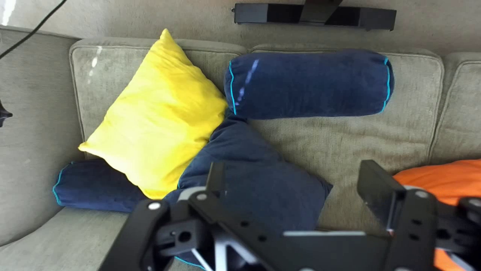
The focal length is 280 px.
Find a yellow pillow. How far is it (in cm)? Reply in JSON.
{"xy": [165, 116], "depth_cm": 72.9}
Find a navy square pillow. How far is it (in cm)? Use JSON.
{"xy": [244, 145], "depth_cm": 72.0}
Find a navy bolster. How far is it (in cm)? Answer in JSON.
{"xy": [308, 84], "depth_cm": 67.5}
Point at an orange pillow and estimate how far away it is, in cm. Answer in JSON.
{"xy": [447, 178], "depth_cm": 74.2}
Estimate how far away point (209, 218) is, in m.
0.103
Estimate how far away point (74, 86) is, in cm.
90.7
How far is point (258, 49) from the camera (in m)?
0.857
